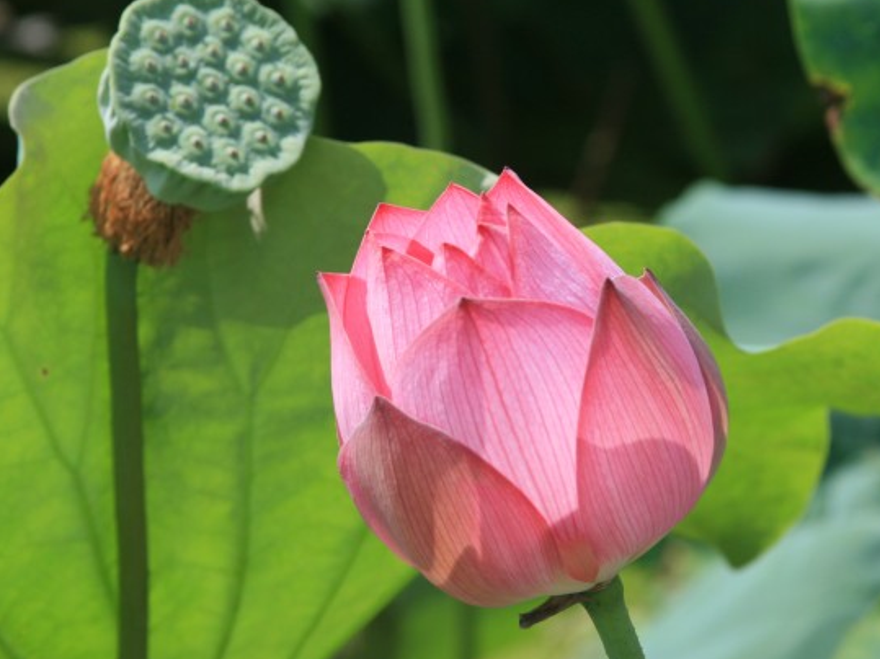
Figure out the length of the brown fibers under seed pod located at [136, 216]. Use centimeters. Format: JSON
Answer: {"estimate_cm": 4.2}
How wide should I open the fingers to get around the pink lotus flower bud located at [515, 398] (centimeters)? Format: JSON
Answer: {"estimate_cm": 12.3}
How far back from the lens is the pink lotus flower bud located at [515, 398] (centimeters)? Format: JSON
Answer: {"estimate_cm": 75.9}
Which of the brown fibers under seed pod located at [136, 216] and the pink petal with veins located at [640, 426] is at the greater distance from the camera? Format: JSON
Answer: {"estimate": "brown fibers under seed pod"}
